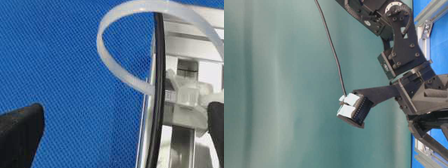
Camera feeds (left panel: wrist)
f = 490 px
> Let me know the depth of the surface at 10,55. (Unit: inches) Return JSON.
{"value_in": 8.3}
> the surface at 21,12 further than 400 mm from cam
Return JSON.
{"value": false}
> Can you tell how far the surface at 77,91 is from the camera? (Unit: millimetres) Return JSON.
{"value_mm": 204}
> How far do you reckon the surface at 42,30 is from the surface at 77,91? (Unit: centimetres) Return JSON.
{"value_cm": 3.4}
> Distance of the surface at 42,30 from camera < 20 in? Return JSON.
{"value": true}
